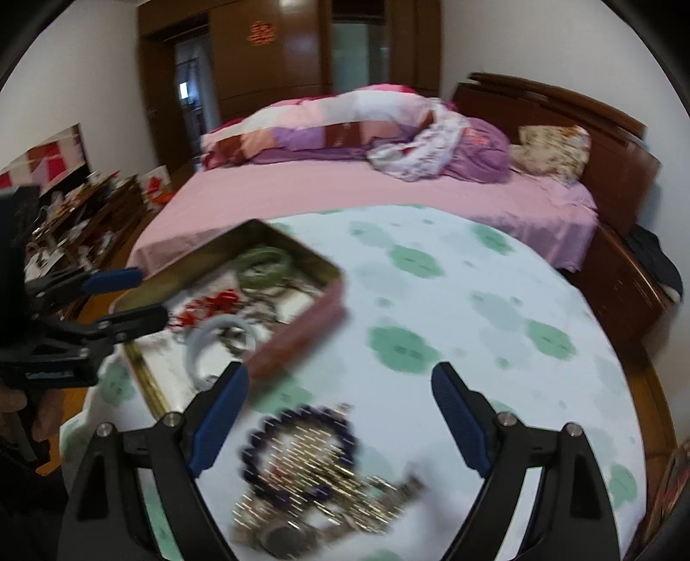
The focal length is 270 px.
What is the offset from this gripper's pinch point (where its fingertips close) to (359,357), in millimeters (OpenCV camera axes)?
(18, 16, 87)

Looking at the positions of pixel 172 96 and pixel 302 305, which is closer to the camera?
pixel 302 305

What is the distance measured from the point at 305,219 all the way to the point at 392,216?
124mm

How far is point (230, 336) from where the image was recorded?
0.228 meters

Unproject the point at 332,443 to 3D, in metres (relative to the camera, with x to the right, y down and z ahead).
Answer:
(-0.003, 0.106, 0.166)

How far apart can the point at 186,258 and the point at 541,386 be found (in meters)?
0.366

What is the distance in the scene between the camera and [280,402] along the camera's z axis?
0.191 metres

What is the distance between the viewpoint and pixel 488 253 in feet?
0.958

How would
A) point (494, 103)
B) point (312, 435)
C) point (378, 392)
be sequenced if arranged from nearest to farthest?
point (312, 435) → point (378, 392) → point (494, 103)

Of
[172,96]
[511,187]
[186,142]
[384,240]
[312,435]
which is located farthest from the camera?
[186,142]

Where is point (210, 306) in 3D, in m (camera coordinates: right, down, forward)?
(-0.125, 0.012, 0.240)

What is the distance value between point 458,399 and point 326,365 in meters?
0.143

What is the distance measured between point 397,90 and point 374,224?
2.831ft

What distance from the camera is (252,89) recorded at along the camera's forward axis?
2131mm

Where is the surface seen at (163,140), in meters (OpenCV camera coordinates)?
(-2.171, -1.924, 2.352)

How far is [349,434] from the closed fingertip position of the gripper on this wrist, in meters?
0.069

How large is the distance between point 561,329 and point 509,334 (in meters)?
0.075

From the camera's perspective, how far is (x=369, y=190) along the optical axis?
0.769 m

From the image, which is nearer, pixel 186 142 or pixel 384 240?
pixel 384 240

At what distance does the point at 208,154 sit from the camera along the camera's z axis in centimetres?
105.2

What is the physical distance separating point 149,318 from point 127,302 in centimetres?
11.9

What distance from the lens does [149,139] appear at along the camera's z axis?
2.114m

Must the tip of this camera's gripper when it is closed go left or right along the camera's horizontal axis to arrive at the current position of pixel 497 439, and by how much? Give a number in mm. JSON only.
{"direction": "right", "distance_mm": 50}

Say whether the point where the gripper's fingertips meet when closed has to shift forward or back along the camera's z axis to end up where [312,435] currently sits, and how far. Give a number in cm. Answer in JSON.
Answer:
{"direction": "forward", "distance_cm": 4.0}

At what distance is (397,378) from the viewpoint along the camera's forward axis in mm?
201

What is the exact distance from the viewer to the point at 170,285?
0.795 ft

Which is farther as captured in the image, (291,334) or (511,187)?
(511,187)
